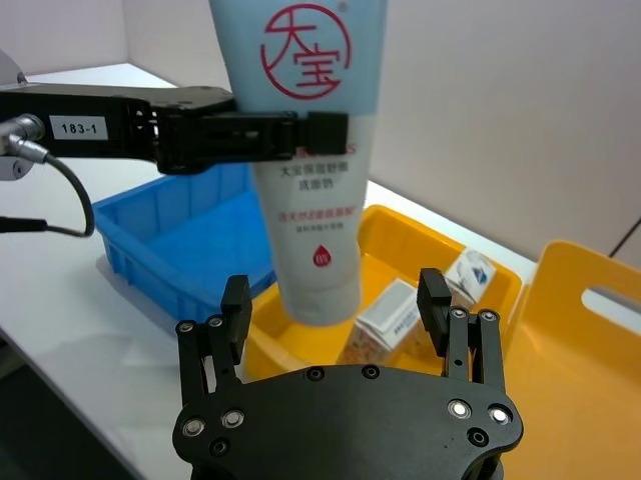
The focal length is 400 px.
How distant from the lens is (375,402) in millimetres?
110

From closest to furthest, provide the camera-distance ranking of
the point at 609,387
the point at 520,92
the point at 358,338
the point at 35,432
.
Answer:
the point at 358,338
the point at 609,387
the point at 520,92
the point at 35,432

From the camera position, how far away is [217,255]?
446 mm

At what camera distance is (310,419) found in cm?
10.6

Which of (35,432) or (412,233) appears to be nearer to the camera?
(412,233)

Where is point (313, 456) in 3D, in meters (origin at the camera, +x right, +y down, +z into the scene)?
(-0.002, 0.054, 0.096)

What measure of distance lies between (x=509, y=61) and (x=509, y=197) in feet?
0.556

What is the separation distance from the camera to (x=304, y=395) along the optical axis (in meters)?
0.113

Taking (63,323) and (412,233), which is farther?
(412,233)

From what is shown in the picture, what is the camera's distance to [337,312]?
8.50 inches

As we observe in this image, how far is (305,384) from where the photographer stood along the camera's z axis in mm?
116

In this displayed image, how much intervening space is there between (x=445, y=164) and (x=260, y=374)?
15.46 inches

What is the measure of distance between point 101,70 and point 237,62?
0.810 m

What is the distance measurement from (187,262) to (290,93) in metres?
0.317

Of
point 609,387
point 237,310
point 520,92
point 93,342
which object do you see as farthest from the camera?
point 520,92

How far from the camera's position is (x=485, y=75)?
18.44 inches

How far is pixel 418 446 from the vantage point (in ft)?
0.322

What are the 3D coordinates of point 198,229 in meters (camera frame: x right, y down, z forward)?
(-0.149, -0.011, 0.474)

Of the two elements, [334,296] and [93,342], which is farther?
[93,342]

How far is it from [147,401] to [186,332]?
206 mm

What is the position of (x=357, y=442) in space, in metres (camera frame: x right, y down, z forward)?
(0.009, 0.052, 0.099)

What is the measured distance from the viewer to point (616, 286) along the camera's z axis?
1.241 feet

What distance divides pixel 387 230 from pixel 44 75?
2.448ft
